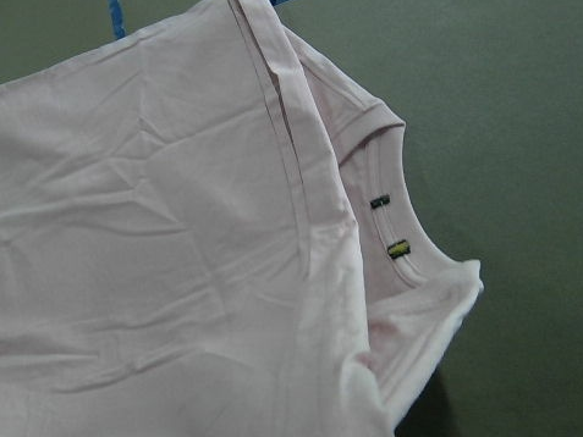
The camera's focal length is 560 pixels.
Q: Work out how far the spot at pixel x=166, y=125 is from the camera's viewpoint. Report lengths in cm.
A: 39.8
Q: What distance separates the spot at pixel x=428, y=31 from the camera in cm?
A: 40.5
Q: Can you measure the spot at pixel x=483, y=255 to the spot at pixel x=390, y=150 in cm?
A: 8.5
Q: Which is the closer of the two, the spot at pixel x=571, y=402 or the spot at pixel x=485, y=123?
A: spot at pixel x=571, y=402
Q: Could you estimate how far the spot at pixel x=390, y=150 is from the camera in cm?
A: 35.3
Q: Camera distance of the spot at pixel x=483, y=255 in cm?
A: 34.8
